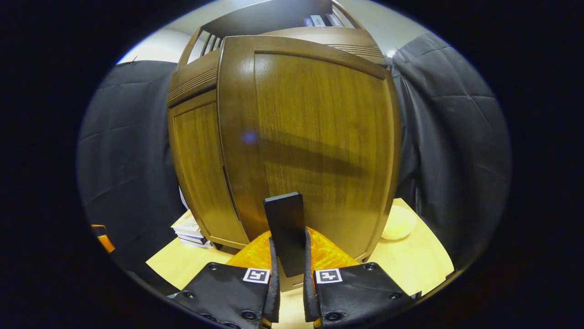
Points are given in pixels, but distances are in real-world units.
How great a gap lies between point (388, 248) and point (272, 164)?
475 mm

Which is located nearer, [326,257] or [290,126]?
[326,257]

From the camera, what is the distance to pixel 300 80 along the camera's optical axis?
0.127 m

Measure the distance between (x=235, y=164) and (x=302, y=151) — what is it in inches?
2.65

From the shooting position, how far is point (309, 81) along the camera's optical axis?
0.128 metres

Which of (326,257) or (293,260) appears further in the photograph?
(293,260)

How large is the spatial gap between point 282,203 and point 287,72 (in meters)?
0.147

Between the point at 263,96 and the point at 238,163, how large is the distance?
0.079 metres

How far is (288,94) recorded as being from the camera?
131mm

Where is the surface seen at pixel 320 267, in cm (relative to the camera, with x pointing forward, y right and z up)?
(8.2, 2.0, -8.2)

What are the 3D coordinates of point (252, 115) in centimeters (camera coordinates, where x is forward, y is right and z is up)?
(12.9, -3.9, 5.7)

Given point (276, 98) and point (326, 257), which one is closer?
point (326, 257)

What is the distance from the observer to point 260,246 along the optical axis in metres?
0.111

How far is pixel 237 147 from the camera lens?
13.0 centimetres

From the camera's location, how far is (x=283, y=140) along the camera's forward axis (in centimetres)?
14.2

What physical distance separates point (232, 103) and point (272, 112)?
0.134ft

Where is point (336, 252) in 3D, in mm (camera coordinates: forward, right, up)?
(101, 37, -80)

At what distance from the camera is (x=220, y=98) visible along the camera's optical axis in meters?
0.112

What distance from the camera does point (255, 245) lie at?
0.364ft

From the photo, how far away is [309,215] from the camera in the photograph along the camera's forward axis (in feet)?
0.523

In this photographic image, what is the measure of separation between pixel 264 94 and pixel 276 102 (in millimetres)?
15
